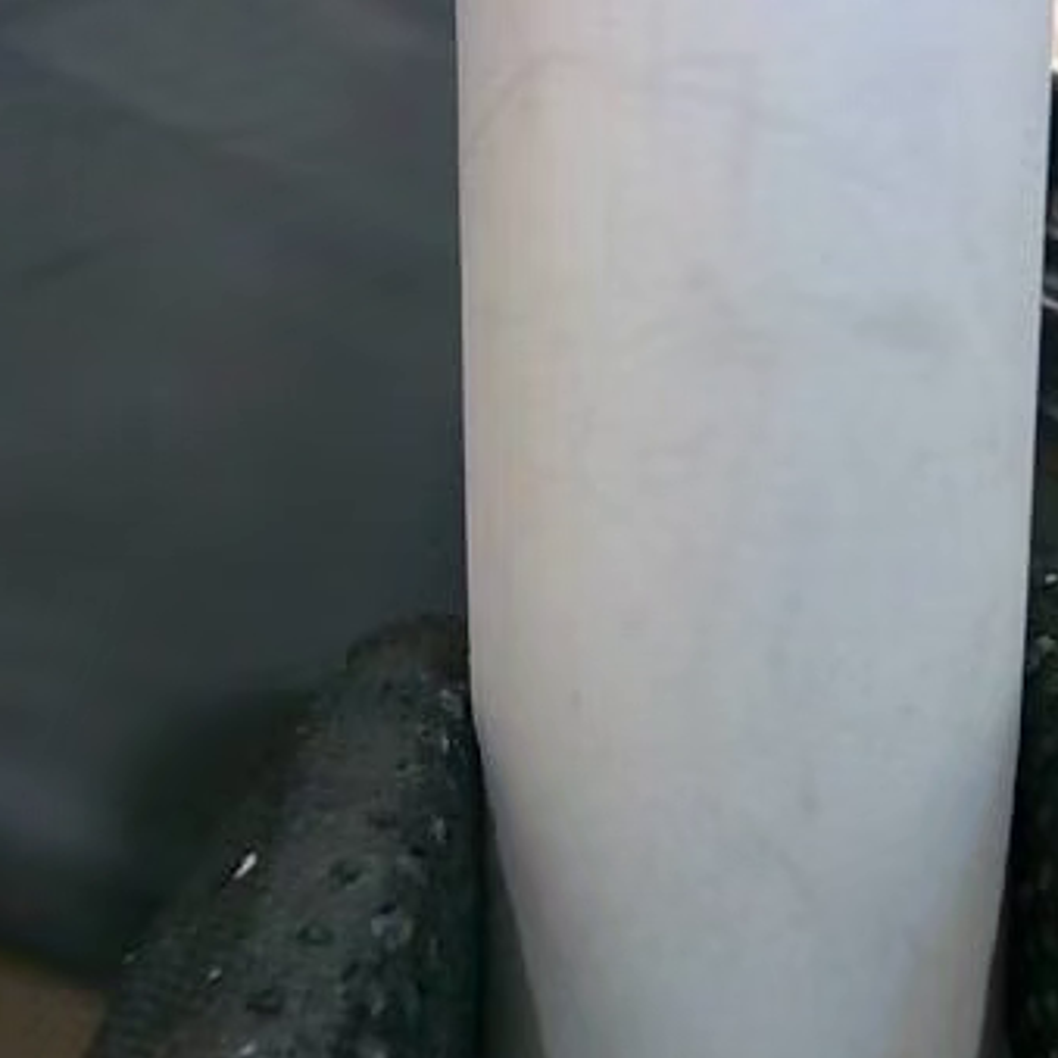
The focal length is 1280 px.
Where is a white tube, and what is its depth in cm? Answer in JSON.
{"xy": [747, 541], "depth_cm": 6.7}
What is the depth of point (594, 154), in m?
0.068
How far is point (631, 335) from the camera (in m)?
0.067
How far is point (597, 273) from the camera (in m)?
0.068
